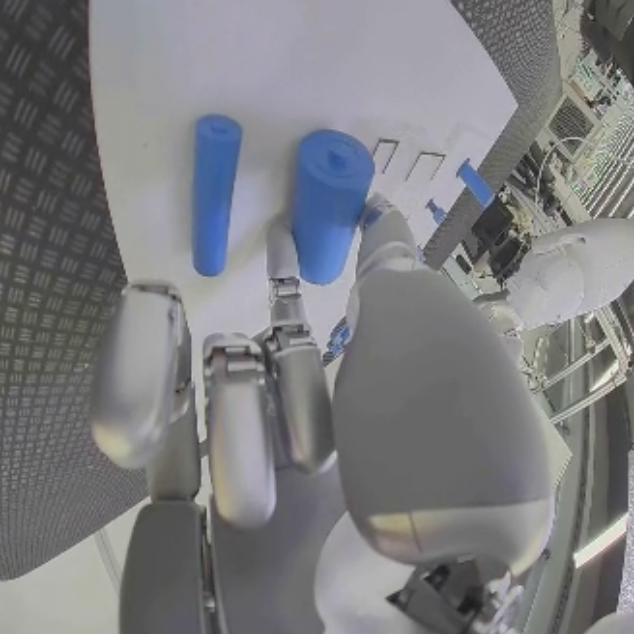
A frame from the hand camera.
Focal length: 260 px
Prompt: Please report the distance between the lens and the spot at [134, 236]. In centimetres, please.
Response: Its depth is about 8.3 centimetres.

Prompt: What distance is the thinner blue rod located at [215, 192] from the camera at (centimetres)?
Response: About 7.5 centimetres from the camera.

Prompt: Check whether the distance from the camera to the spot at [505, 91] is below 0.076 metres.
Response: No

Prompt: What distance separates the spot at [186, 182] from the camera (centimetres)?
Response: Its depth is about 8.4 centimetres.

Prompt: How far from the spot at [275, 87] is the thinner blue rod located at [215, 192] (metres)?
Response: It comes to 0.037 metres.

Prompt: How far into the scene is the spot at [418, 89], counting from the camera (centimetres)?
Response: I'd say 11.7 centimetres.

